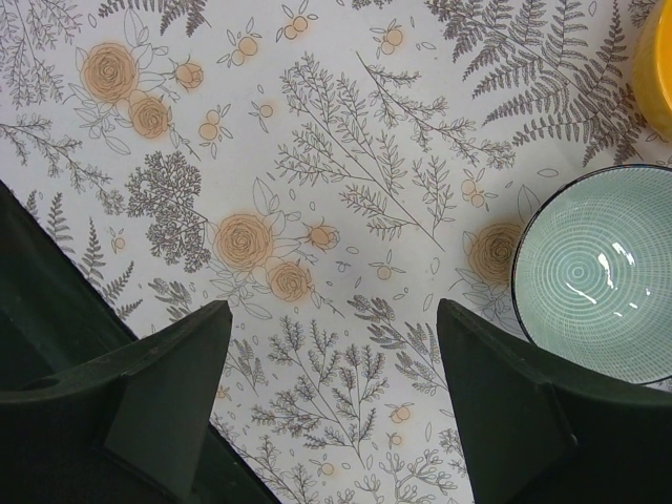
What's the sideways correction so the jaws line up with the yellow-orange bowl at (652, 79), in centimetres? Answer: Right 15.3 cm
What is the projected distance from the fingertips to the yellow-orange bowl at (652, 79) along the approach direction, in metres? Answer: 0.111 m
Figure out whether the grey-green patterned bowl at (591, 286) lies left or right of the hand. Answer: Right
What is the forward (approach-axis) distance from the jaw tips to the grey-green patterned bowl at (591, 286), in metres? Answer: 0.065 m
